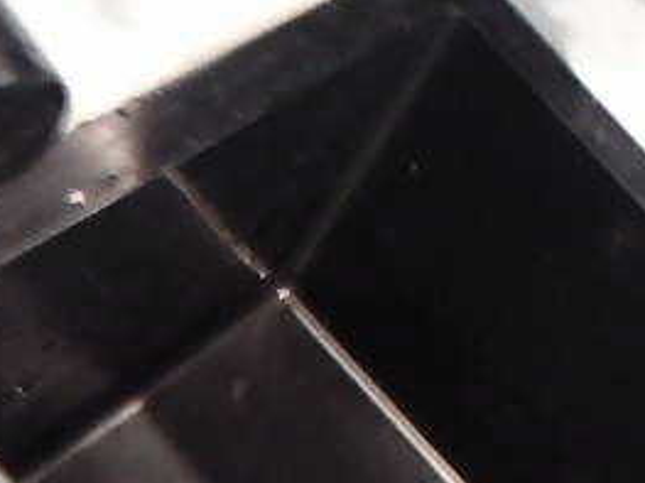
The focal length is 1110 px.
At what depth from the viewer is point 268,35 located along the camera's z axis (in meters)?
0.39

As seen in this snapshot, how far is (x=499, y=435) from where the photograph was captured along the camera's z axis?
1.723ft

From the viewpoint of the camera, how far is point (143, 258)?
0.39m

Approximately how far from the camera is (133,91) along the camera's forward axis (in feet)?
1.18

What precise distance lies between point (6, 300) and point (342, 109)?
151 millimetres

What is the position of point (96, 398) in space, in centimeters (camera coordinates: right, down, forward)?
(-9.8, 6.9, 49.5)

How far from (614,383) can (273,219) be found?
161mm

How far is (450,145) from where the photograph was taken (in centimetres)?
45.8

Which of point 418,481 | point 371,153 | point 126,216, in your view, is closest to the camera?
point 126,216

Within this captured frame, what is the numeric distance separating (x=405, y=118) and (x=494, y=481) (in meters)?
0.20

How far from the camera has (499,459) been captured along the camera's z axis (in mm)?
533

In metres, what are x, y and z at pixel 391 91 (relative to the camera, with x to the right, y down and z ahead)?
(0.027, -0.059, 0.447)

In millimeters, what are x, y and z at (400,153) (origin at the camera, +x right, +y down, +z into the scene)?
(34, -38, 478)

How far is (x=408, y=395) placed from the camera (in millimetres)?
557

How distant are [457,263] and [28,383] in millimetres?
187

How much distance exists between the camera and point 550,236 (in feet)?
1.46

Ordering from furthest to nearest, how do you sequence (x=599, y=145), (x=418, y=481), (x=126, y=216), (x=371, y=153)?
(x=418, y=481) > (x=371, y=153) > (x=599, y=145) > (x=126, y=216)

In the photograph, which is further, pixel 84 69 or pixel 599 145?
pixel 599 145

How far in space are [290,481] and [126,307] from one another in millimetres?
150

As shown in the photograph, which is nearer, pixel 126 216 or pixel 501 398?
pixel 126 216

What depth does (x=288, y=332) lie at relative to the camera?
1.860 feet

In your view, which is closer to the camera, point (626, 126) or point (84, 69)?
point (84, 69)

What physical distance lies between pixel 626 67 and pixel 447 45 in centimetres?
7.8
